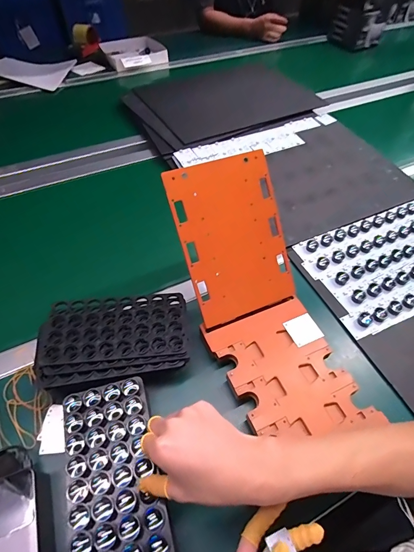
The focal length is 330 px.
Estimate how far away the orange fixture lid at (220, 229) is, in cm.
49.9
